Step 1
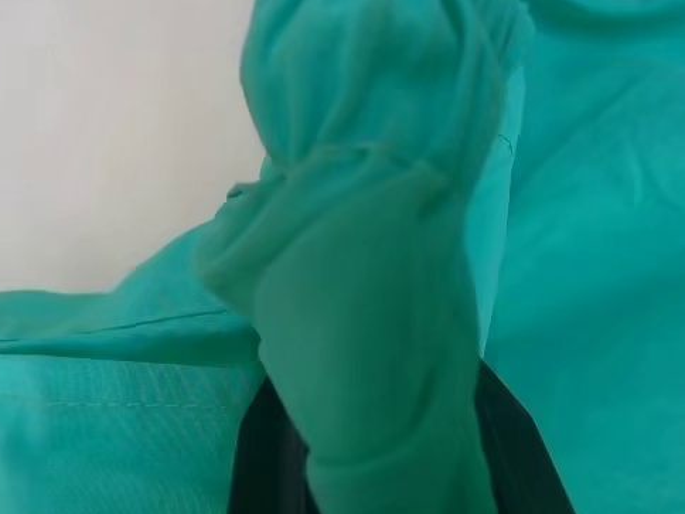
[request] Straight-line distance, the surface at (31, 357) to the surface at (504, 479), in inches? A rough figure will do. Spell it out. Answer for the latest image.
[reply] three inches
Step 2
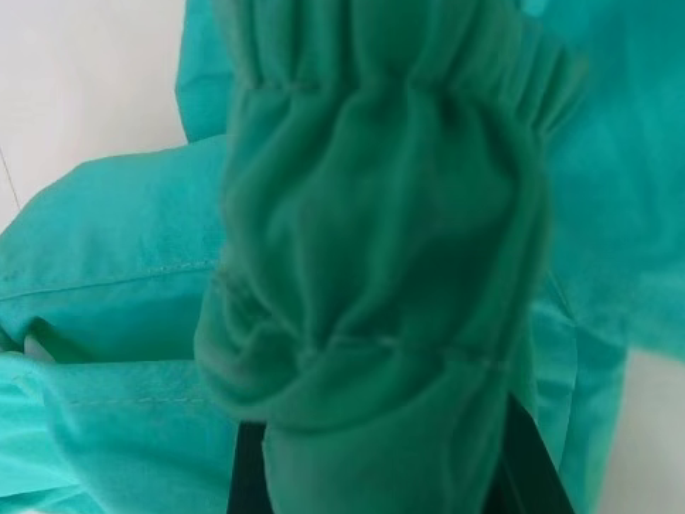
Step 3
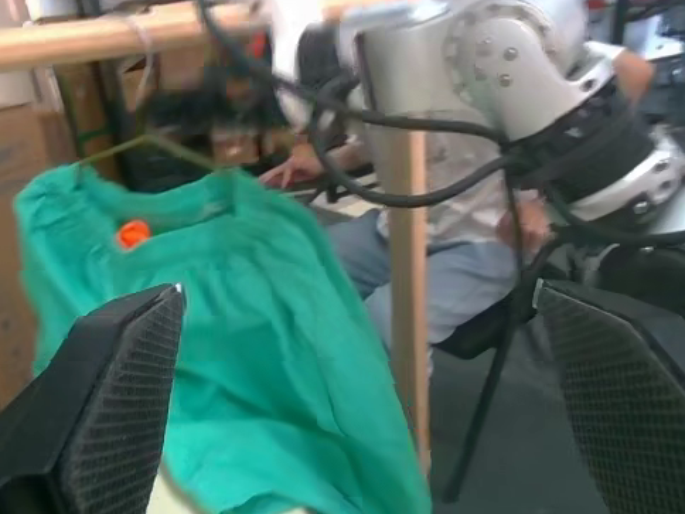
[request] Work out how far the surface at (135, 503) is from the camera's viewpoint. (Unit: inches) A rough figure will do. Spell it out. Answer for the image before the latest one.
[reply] four inches
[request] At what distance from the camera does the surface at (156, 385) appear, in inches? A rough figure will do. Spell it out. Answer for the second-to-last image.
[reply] four inches
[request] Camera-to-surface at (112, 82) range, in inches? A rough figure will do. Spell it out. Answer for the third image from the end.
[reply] ten inches
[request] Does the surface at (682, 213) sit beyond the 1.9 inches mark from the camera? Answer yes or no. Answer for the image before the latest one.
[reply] yes
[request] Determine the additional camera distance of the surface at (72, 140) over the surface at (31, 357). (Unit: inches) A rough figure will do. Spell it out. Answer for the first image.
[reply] six inches
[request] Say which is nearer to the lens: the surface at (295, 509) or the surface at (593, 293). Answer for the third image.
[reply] the surface at (593, 293)
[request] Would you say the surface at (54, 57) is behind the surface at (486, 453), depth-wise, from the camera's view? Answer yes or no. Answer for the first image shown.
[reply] yes
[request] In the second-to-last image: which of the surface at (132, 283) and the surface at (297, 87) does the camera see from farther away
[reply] the surface at (132, 283)
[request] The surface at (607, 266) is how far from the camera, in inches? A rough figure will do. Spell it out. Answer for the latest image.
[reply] eleven inches
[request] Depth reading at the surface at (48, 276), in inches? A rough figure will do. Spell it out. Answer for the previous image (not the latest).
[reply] five inches
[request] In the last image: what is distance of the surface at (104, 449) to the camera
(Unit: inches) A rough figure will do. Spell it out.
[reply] three inches
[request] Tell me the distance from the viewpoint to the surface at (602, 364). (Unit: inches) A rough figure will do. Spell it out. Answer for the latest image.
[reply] three inches
